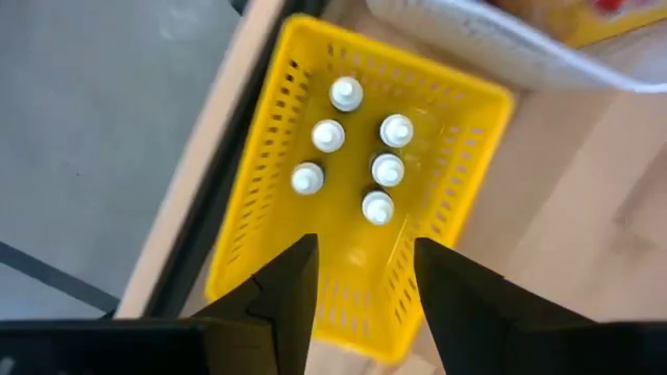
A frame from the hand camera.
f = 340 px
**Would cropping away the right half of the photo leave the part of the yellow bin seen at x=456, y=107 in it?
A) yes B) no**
B) no

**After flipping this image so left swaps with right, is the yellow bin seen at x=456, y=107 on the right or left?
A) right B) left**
B) left

